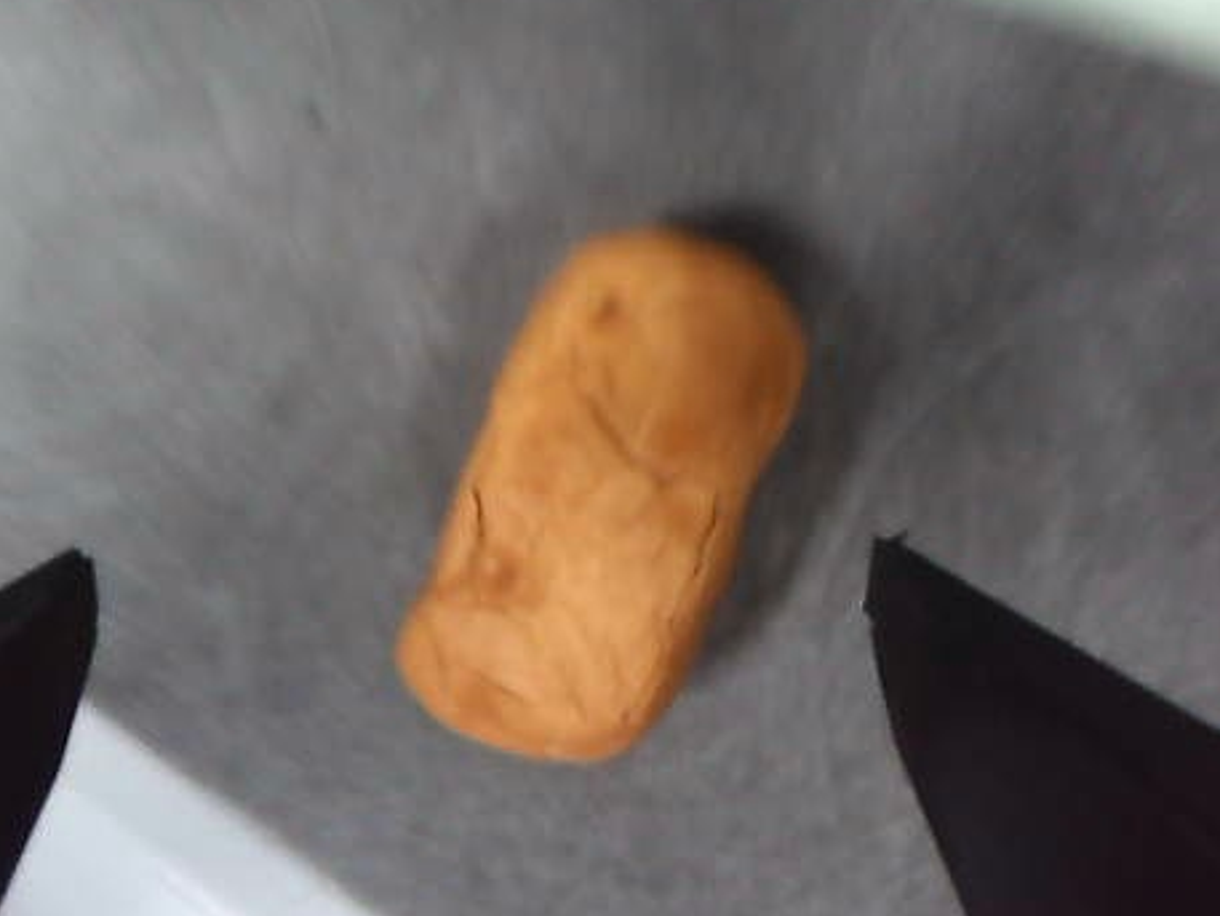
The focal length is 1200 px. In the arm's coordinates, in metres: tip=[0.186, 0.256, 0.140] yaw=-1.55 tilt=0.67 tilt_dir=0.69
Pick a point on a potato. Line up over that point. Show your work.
Potato: pixel (607, 492)
Going straight down, the gripper lands at: (674, 549)
Error right in the picture ≈ -0.010 m
Error up in the picture ≈ 0.008 m
Picture right, in the arm's axes = (cos(yaw), sin(yaw)) = (cos(-1.55), sin(-1.55)) = (0.021, -1.000)
Picture up, in the arm's axes = (-sin(yaw), cos(yaw)) = (1.000, 0.021)
Move = error right × picture right + error up × picture up = -0.010 × (0.021, -1.000) + 0.008 × (1.000, 0.021) = (0.008, 0.010) m
New position = tip + move = (0.186, 0.256) + (0.008, 0.010) = (0.194, 0.266) m
Distance to move = √(0.008² + 0.010²) = 0.013 m
Lined up to begin with (within 0.02 m)? 0.013 < 0.02, so yes
